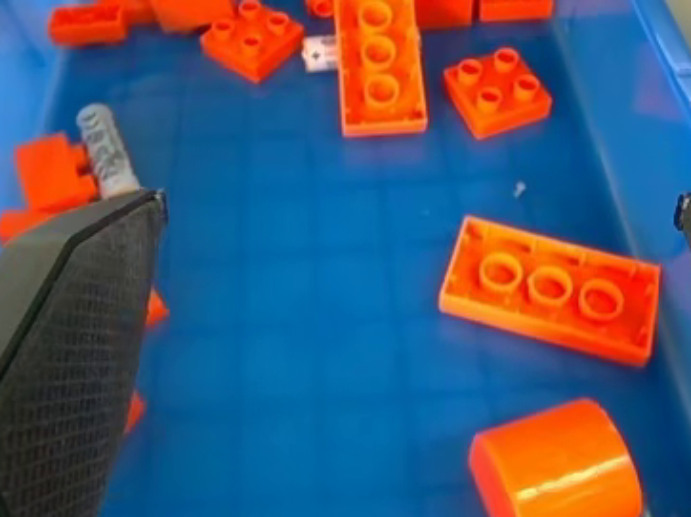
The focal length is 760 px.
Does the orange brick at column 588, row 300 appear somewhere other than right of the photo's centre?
No
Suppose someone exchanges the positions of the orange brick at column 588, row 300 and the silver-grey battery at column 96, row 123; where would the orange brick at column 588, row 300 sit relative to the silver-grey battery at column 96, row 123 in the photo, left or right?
Left
